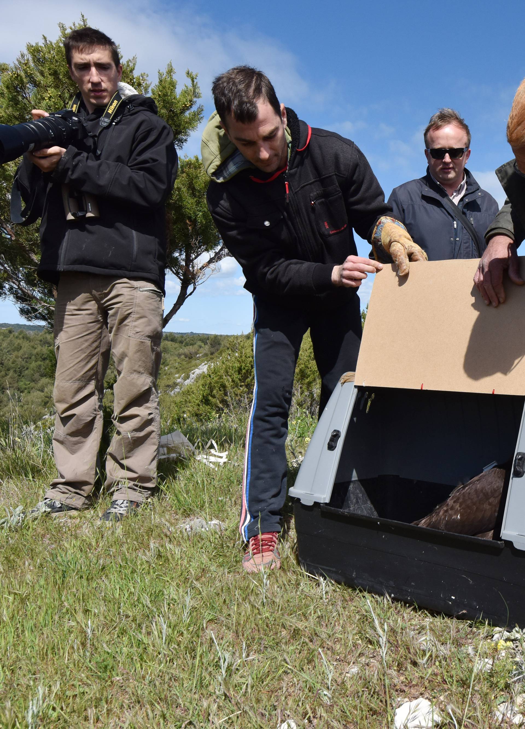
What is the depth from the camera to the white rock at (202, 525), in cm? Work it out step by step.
Edge pixels: (181, 527), (222, 522)
True size parallel to the image plane ≈ 18.6 cm
Size in pixels = sqrt((222 - 181)^2 + (527 - 522)^2) = 41 px
Focal length ≈ 550 px
Depth = focal length * true size / size in pixels = 550 * 18.6 / 41 = 249.5 cm
